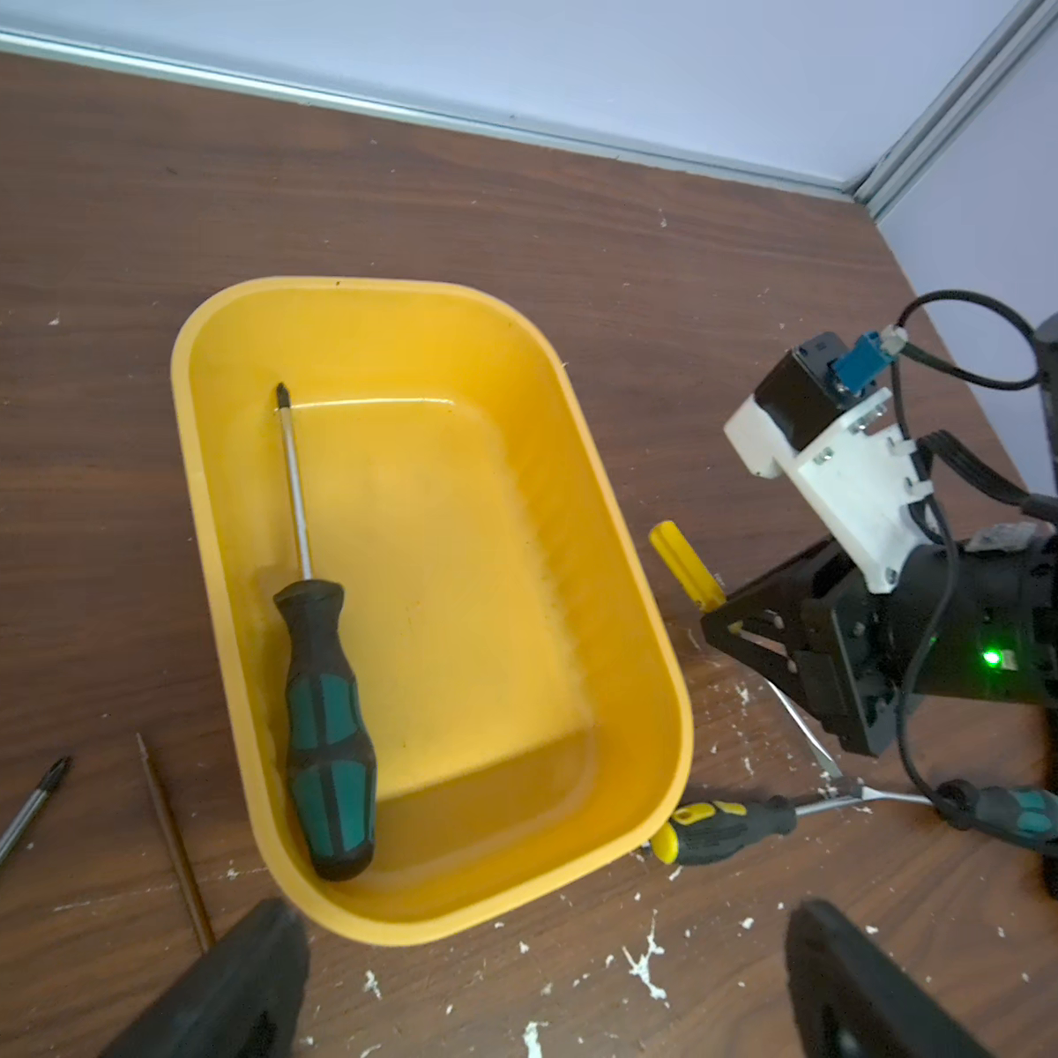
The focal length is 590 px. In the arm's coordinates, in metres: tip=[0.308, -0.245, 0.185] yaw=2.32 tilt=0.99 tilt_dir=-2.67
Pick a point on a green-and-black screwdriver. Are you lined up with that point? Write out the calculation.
Green-and-black screwdriver: at (324, 695)
Going straight down, the gripper lands at: (399, 900)
Offset right in the image: about -0.032 m
Offset up in the image: about 0.064 m
Image right, in the arm's axes = (cos(yaw), sin(yaw)) = (cos(2.32), sin(2.32)) = (-0.681, 0.732)
Image up, in the arm's axes = (-sin(yaw), cos(yaw)) = (-0.732, -0.681)
Move = offset right * image right + offset up * image up = -0.032 * (-0.681, 0.732) + 0.064 * (-0.732, -0.681) = (-0.025, -0.067) m
Goal = tip + move = (0.308, -0.245) + (-0.025, -0.067) = (0.283, -0.312) m
Length of the move = sqrt((-0.025)^2 + (-0.067)^2) = 0.072 m
Lined up (within 0.02 m)? 0.072 >= 0.02, so no
